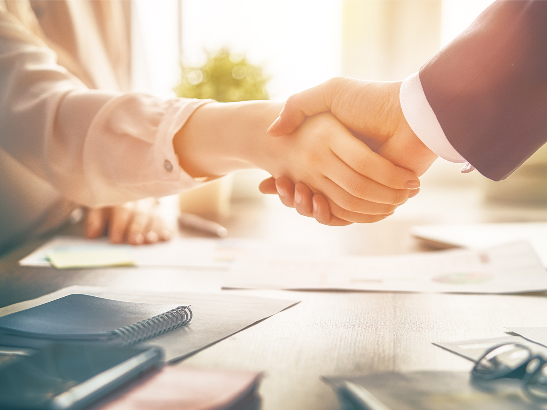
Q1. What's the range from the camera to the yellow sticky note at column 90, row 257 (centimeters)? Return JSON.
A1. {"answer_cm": 62}

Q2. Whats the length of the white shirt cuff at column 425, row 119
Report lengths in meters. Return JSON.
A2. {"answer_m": 0.07}

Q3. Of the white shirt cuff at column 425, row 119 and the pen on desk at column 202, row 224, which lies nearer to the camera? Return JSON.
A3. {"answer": "white shirt cuff"}

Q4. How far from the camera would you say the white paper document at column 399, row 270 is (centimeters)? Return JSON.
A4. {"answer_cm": 60}

